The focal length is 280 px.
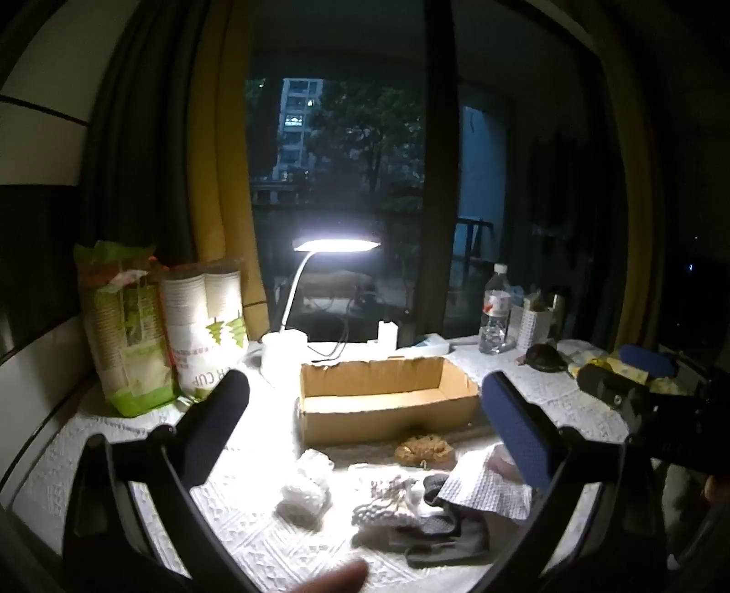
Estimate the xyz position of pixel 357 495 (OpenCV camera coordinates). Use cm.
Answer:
(-0.6, 23.2, 26.1)

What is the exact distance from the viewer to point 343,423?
32.8cm

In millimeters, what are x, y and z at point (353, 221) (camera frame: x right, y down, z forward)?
(-23, -186, 695)

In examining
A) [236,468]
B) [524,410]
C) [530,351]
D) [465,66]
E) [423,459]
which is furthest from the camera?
[465,66]

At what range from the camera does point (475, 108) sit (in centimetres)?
67.1

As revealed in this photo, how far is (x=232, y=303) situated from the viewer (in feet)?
1.38

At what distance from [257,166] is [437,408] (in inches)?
24.83

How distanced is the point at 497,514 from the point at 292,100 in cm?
85.6

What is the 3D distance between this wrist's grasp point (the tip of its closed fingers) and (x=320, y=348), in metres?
0.51

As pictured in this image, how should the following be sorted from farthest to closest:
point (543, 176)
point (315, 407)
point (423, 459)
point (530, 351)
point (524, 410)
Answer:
point (543, 176) > point (530, 351) > point (315, 407) > point (423, 459) > point (524, 410)

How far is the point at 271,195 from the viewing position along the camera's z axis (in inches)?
24.34

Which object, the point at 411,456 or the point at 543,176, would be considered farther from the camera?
the point at 543,176

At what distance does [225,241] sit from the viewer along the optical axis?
52.3cm

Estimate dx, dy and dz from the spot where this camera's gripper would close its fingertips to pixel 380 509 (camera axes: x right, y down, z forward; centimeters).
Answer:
(1.8, 17.6, 8.3)

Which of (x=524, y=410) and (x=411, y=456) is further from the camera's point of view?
(x=411, y=456)

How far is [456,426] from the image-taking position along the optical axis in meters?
0.39

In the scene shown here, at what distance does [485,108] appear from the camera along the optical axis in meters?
0.68

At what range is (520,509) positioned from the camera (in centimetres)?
18.6

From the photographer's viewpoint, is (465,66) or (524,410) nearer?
(524,410)

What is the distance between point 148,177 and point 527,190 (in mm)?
1082

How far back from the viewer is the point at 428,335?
0.70 meters

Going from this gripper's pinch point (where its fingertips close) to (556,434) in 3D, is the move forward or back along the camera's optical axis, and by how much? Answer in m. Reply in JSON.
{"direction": "back", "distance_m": 0.071}

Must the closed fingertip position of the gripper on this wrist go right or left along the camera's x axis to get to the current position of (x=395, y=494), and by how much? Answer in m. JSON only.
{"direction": "right", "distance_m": 0.035}

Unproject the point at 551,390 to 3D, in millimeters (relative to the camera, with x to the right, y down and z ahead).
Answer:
(393, 202, 460)

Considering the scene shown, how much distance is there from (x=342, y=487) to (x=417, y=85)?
3.061 feet

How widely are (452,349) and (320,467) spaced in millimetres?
502

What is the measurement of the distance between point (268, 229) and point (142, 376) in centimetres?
44.5
